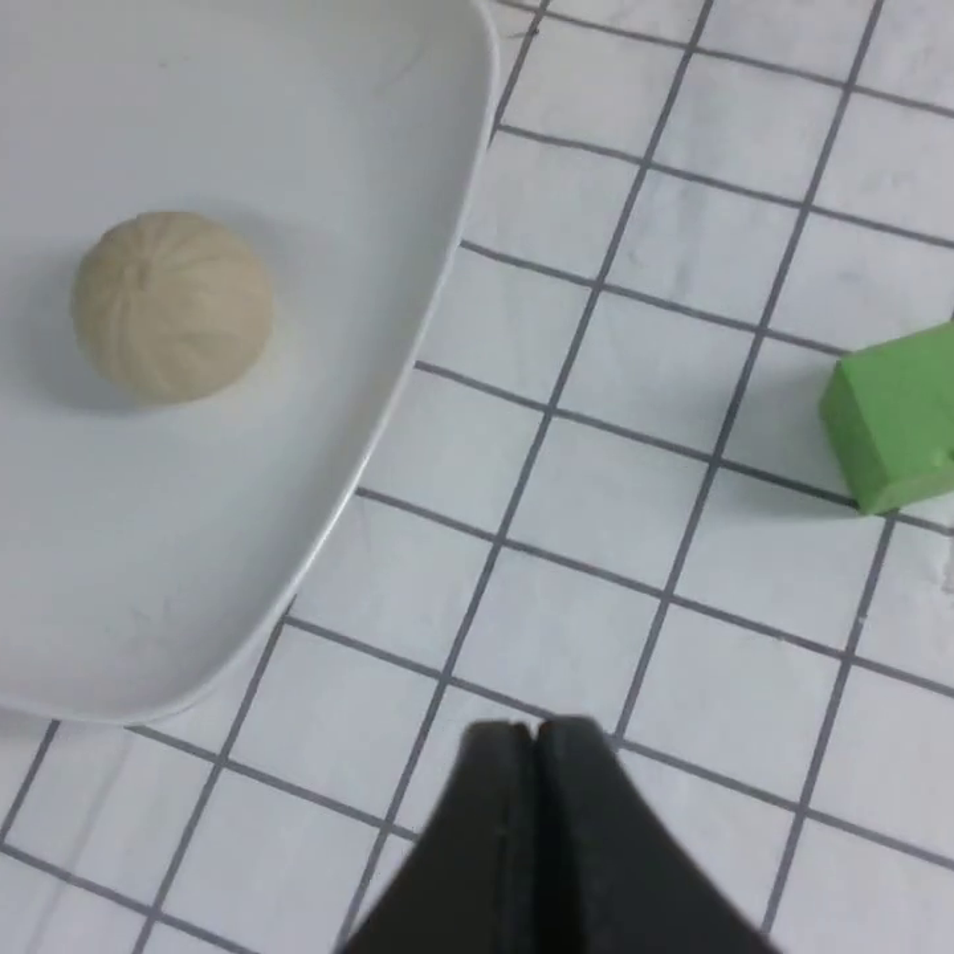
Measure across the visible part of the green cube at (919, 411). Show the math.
Real size ≈ 4.1 cm
Edge pixels: (895, 339), (946, 492)
Apparent size = √((946 - 895)² + (492 - 339)²) = 161 px
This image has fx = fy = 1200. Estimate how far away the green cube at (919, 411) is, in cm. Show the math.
Distance = focal length · real size / apparent size = 1200 · 4.1 / 161 = 30.6 cm
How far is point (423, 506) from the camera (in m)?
0.335
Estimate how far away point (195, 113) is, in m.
0.367
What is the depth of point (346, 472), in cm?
31.8
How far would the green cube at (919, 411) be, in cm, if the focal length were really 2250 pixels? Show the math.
Distance = focal length · real size / apparent size = 2250 · 4.1 / 161 = 57.3 cm
